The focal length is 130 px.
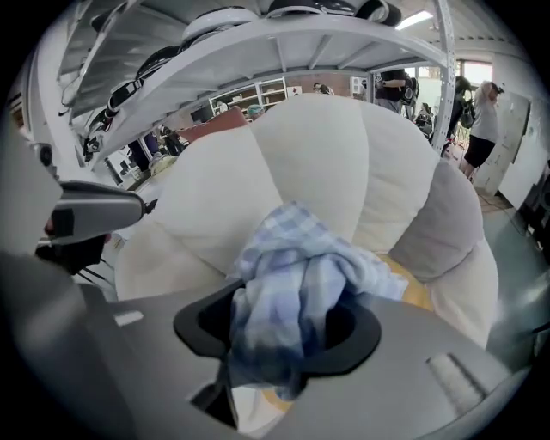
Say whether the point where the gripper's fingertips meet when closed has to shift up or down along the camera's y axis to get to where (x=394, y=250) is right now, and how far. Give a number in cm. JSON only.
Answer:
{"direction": "down", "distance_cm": 3.0}

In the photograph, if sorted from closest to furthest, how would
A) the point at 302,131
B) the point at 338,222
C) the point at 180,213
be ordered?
the point at 180,213 → the point at 302,131 → the point at 338,222

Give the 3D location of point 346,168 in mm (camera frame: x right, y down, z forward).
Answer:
(129, -94, 219)

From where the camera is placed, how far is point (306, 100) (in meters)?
0.21

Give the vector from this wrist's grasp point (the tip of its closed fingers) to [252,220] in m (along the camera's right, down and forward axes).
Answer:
(-0.036, -0.049, 0.109)

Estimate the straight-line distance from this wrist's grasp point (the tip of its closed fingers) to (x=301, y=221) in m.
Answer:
0.06

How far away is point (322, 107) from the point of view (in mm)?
206

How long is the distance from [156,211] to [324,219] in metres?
0.31

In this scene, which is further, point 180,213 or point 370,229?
point 370,229

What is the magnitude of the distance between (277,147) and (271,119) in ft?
0.20

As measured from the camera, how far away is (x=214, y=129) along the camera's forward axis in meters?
0.82

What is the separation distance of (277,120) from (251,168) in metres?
0.11

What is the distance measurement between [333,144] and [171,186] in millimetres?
298

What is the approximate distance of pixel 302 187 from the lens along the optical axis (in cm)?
23.1

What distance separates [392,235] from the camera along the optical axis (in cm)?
25.1

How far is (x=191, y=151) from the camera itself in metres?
0.20

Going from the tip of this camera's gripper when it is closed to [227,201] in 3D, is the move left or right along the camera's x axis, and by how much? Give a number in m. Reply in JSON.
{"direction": "left", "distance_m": 0.075}

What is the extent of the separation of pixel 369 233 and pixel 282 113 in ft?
1.04

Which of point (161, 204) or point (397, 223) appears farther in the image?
point (397, 223)

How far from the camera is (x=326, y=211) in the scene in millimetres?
244

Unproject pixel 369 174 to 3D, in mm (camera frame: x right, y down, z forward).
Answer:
(182, -87, 220)

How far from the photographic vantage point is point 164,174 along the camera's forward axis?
2.248 feet

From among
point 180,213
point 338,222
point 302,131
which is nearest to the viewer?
point 180,213

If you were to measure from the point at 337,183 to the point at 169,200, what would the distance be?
297 mm

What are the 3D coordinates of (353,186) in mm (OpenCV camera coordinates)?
(147, -60, 228)

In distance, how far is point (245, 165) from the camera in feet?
0.70
